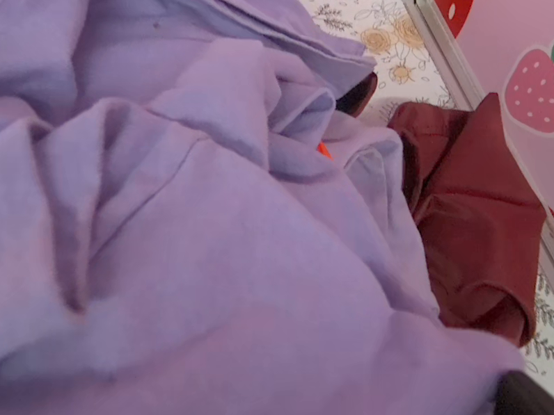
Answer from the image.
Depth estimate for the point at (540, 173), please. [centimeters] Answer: Roughly 39.6 centimeters.
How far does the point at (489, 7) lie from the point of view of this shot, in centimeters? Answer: Maybe 41.1 centimeters.
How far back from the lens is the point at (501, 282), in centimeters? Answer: Somewhere near 25.6 centimeters.
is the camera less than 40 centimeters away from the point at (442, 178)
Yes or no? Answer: Yes
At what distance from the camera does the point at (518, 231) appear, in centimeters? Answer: I'd estimate 27.4 centimeters.
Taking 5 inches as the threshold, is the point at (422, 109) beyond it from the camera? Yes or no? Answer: Yes
